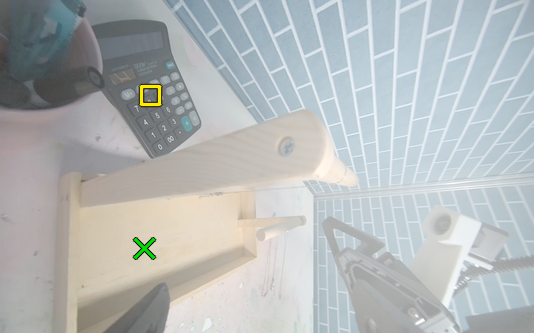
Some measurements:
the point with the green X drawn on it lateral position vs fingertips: Left by 0.151 meters
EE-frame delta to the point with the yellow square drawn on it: Left by 0.148 meters / up by 0.068 meters / forward by 0.210 meters
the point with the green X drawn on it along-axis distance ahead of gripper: 0.117 meters
